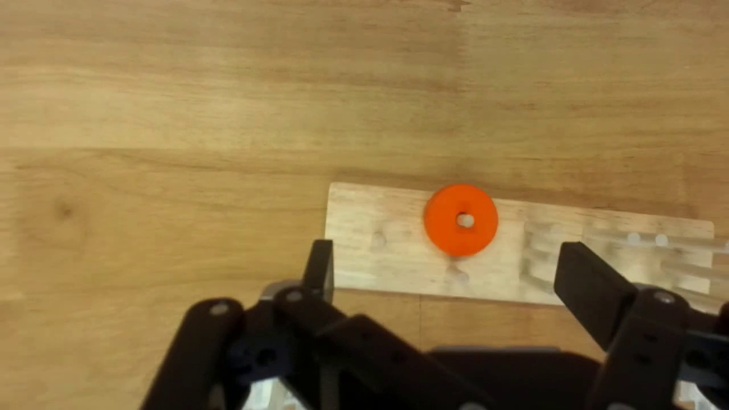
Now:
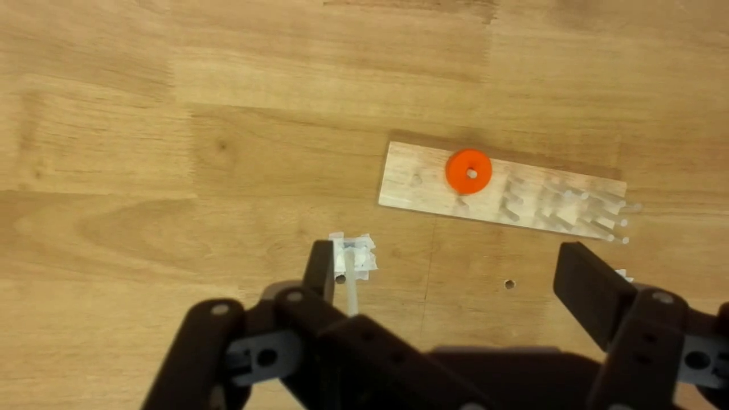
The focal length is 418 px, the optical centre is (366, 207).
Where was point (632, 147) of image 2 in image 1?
[704, 171]
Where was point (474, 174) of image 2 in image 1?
[469, 221]
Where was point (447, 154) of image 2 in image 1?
[424, 196]
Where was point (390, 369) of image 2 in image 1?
on the gripper
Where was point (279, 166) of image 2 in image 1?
[159, 237]
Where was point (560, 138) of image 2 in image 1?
[592, 165]
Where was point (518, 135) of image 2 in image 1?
[529, 165]
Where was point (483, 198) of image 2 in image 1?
[492, 262]
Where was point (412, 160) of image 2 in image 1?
[368, 210]
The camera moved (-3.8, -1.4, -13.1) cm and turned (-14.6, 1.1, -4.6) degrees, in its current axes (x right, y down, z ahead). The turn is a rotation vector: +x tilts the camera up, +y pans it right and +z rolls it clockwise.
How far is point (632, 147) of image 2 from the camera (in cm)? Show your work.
Match in image 1: (704, 171)
Lens distortion: small
Without the rotation = (704, 171) rotated by (14.6, -1.1, 4.6) degrees = (713, 89)
Shift in x = 713 − 632 = 81 px
Pixels from centre = 713 − 366 = 347 px
Depth = (focal length × move right − pixels from centre × move ahead) / shift = (418 × (-3.8) − 347 × (-13.1)) / 81 = (-1588.4 − (-4545.7)) / 81 = 2957.3 / 81 = 36.5 cm
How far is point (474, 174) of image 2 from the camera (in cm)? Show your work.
Match in image 1: (469, 221)
Lens distortion: small
Without the rotation = (469, 221) rotated by (14.6, -1.1, 4.6) degrees = (466, 121)
Shift in y = 121 − 174 = -53 px
Pixels from centre = 121 − 207 = -86 px
Depth = (focal length × move down − pixels from centre × move ahead) / shift = (418 × (-1.4) − (-86) × (-13.1)) / (-53) = (-585.2 − 1126.6) / (-53) = -1711.8 / (-53) = 32.3 cm
